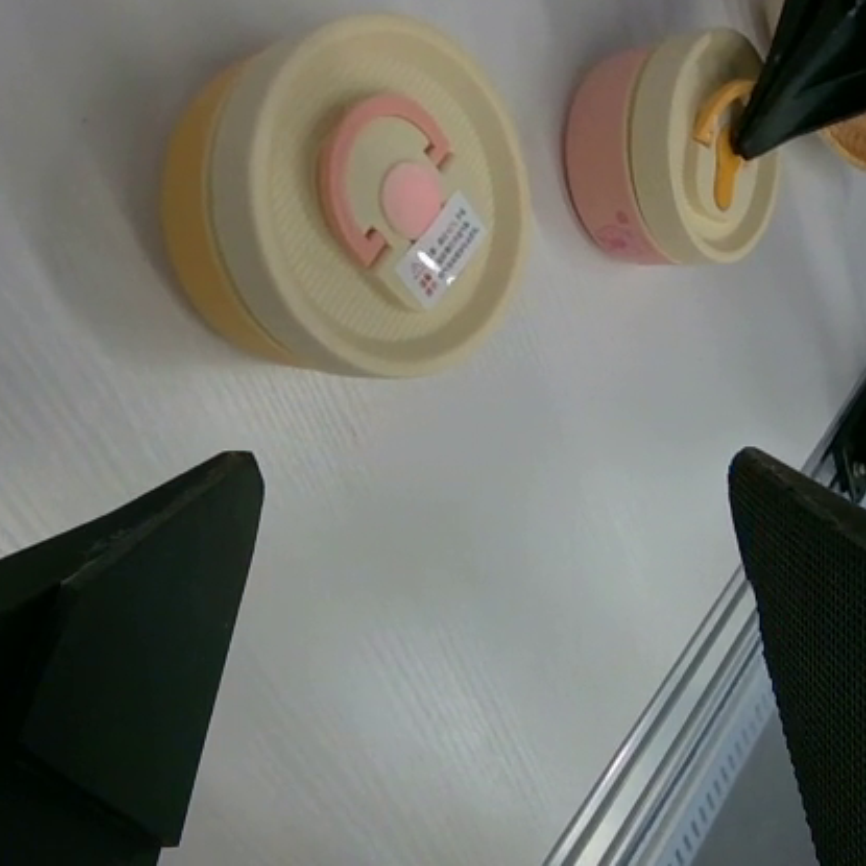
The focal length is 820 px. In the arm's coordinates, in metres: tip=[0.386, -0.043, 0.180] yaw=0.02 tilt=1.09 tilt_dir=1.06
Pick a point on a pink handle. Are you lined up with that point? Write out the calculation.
Pink handle: at (368, 245)
Where the gripper would land if lowered straight down: (147, 424)
Gap right in the image ≈ 0.043 m
Gap up in the image ≈ 0.056 m
Image right, in the arm's axes = (cos(yaw), sin(yaw)) = (cos(0.02), sin(0.02)) = (1.000, 0.020)
Image up, in the arm's axes = (-sin(yaw), cos(yaw)) = (-0.020, 1.000)
Move = gap right × image right + gap up × image up = 0.043 × (1.000, 0.020) + 0.056 × (-0.020, 1.000) = (0.042, 0.057) m
Goal = tip + move = (0.386, -0.043) + (0.042, 0.057) = (0.428, 0.014) m
Distance to move = √(0.042² + 0.057²) = 0.071 m
Lined up (within 0.02 m)? 0.071 ≥ 0.02, so no
